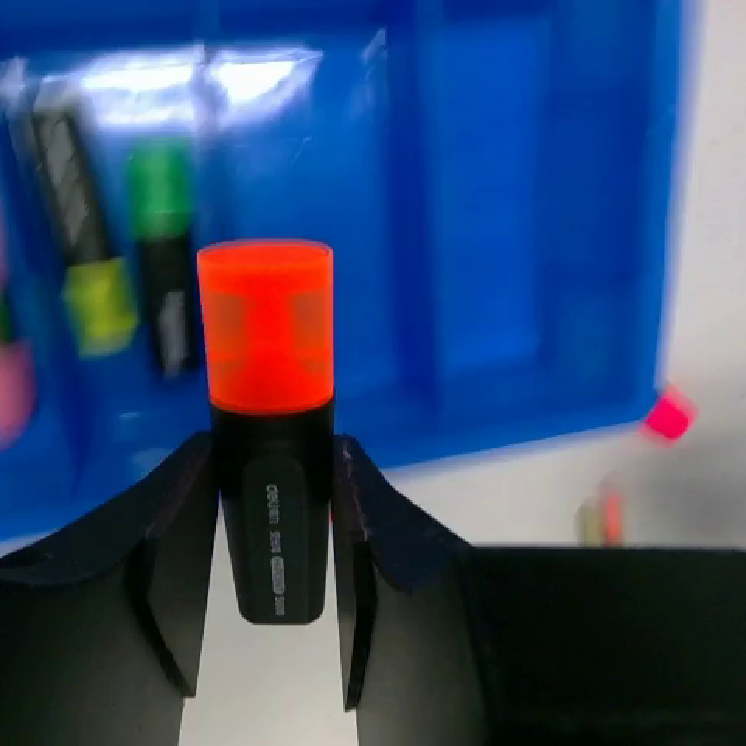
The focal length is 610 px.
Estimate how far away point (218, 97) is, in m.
0.27
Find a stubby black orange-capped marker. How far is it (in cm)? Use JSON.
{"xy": [266, 291], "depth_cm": 11.1}
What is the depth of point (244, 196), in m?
0.28
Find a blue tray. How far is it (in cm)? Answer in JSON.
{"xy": [473, 148], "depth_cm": 29.8}
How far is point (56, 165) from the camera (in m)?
0.25
